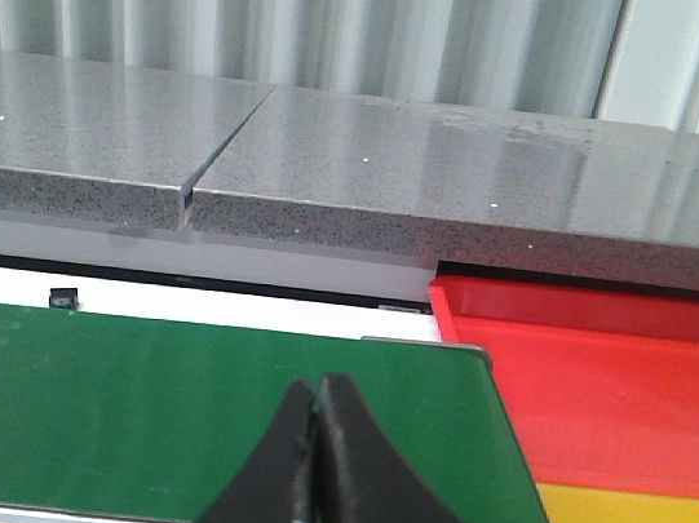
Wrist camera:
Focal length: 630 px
If the gripper moves 69 cm in the direction it points, is it still short of the red tray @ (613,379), or not?
a. No
b. Yes
-> a.
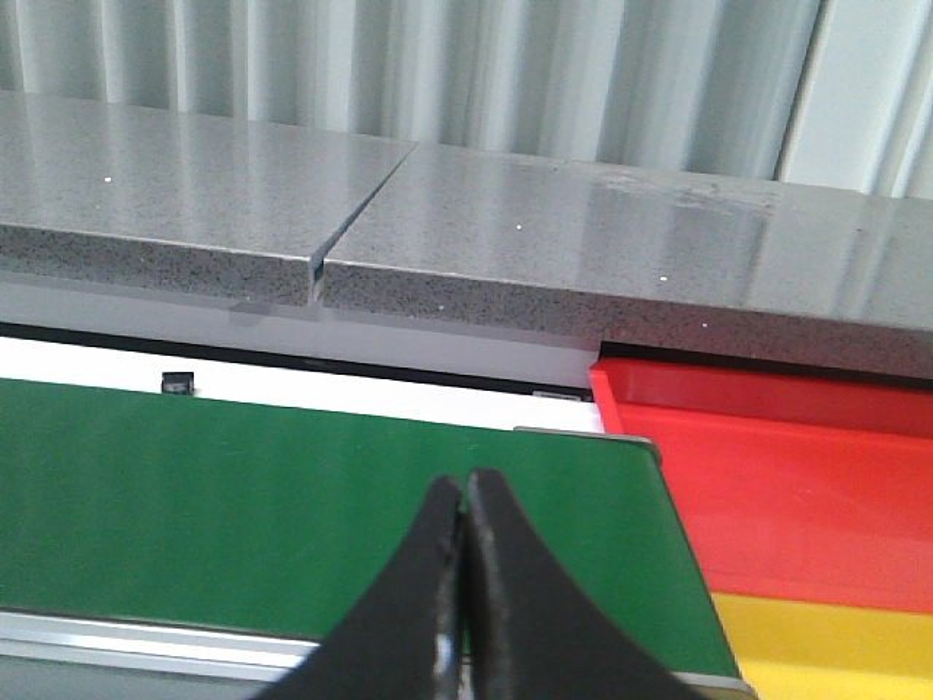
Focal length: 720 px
If the gripper moves 74 cm in the direction it points, is it still short of the red tray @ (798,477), or not?
a. Yes
b. No
-> b.
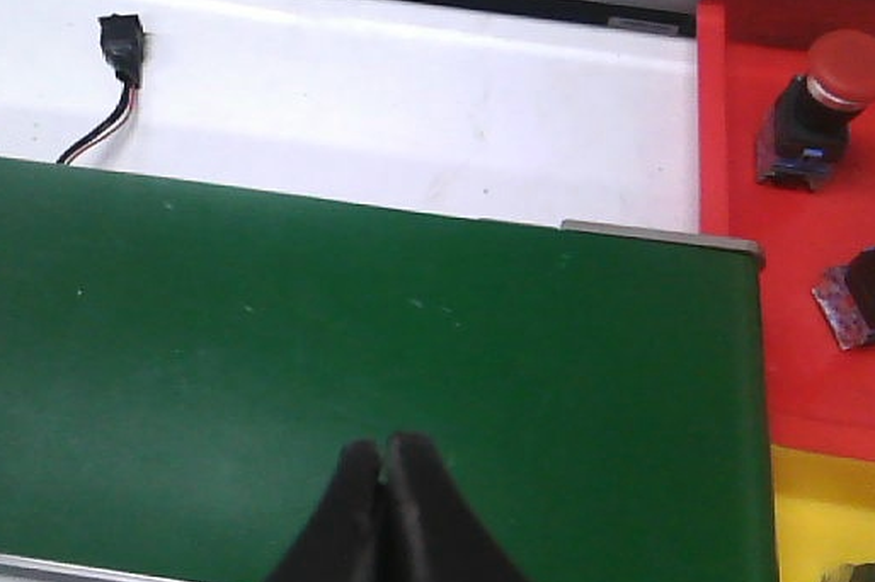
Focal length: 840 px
If the gripper moves 10 cm in the direction it points, is it still short of the round red-capped push button @ (855,65), or not?
a. No
b. Yes
-> b.
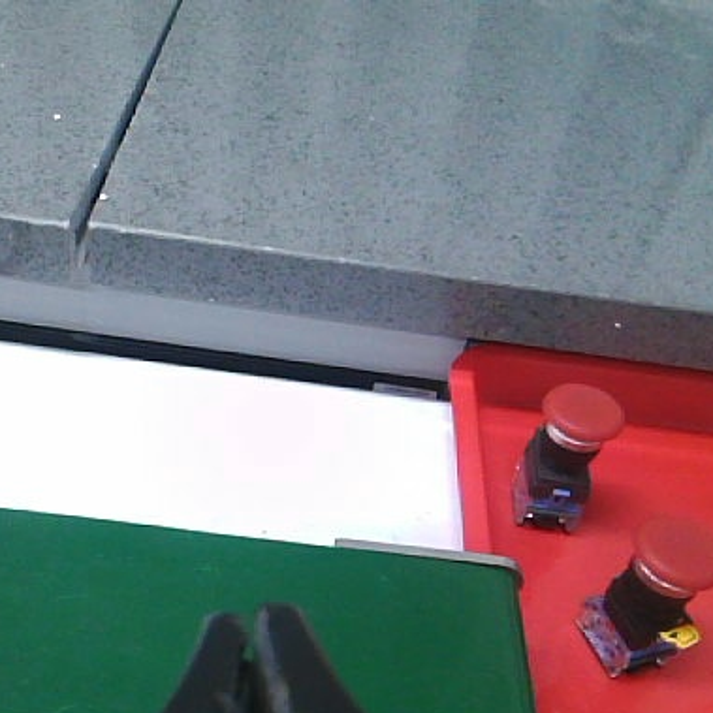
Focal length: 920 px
If the gripper moves 38 cm in the direction it points, is it still short of the round red-capped push button @ (678,554), or not?
a. Yes
b. No
-> b.
